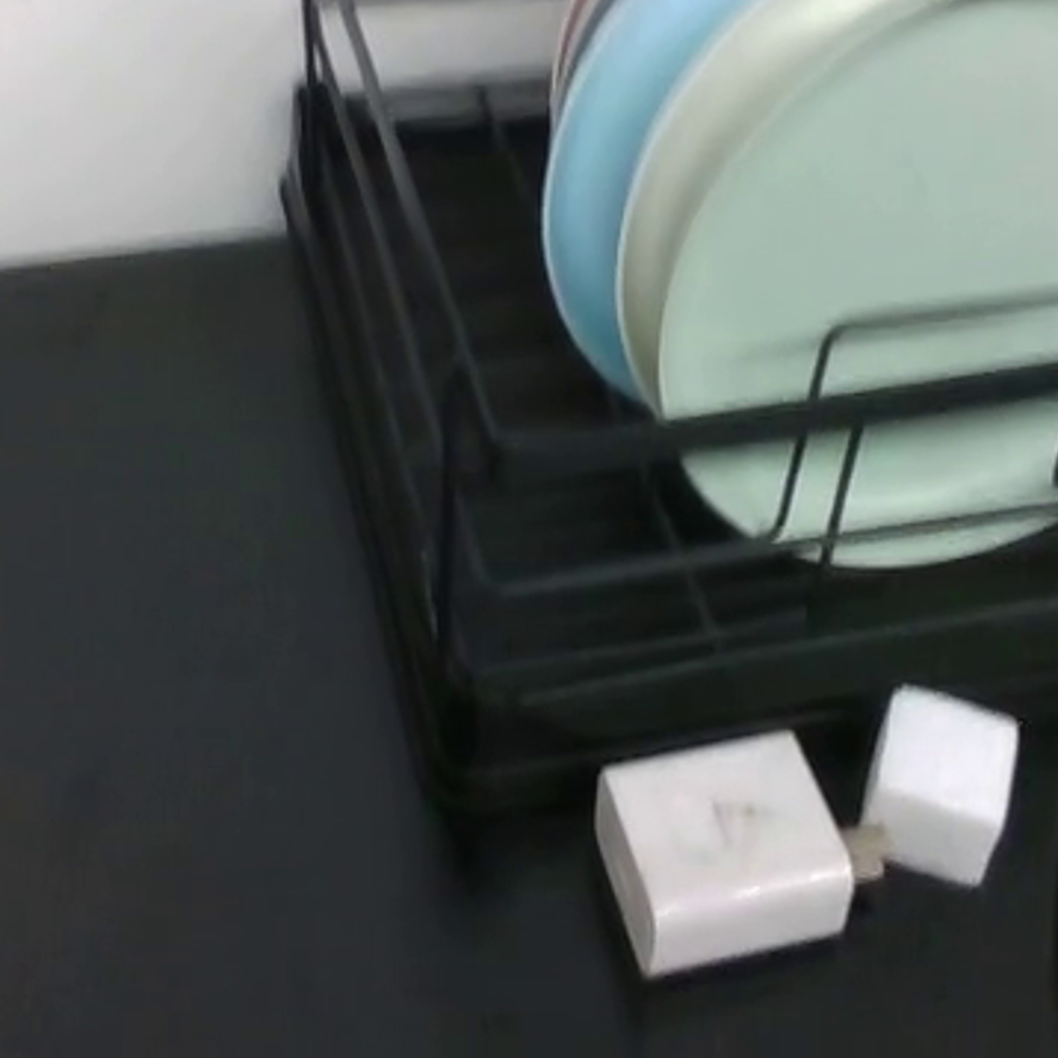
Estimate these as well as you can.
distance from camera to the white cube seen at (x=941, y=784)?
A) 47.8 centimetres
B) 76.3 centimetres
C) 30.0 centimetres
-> A)
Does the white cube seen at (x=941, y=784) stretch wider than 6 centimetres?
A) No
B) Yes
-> A)
